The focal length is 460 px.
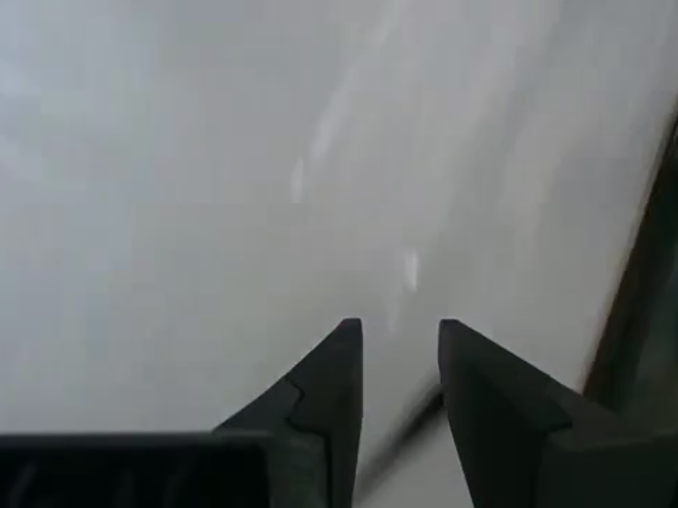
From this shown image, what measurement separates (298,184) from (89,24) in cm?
15.2

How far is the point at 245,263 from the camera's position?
23.1 cm

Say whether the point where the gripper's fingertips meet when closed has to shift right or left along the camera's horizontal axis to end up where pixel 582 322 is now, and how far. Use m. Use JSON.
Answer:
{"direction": "right", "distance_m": 0.106}

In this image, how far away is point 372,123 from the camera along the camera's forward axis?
245 millimetres

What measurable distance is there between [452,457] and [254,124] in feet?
0.638

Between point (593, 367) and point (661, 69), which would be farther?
point (661, 69)

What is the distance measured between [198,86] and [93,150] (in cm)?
6.4

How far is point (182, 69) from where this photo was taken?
10.04 inches

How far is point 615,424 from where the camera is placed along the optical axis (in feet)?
0.193

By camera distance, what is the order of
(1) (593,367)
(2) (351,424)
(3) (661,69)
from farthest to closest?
(3) (661,69) > (1) (593,367) > (2) (351,424)

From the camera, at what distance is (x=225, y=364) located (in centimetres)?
22.1

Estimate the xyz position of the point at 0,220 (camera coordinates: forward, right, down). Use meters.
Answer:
(0.239, -0.172, -0.017)

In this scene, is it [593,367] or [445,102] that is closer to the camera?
[593,367]

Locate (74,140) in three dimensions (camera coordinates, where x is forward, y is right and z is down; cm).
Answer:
(24.8, -14.0, -6.0)

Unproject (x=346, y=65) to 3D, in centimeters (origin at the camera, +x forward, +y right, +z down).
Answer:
(25.3, 0.5, -10.4)

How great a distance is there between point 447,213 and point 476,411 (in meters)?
0.165

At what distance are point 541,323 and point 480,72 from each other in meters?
0.140

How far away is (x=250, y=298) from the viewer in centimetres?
22.8

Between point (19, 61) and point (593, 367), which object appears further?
point (19, 61)

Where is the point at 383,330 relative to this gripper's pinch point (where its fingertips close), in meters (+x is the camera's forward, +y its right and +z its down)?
(0.114, 0.006, 0.018)

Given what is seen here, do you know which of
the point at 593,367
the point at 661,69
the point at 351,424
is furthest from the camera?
the point at 661,69

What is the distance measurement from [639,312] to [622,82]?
0.128m

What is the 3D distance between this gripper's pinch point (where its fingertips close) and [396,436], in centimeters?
12.3

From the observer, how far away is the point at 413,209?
0.235m

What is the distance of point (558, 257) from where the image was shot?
227 millimetres

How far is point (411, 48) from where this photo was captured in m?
0.254

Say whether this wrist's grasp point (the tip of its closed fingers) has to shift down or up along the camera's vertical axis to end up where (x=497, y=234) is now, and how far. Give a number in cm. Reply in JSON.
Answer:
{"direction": "up", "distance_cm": 3.0}
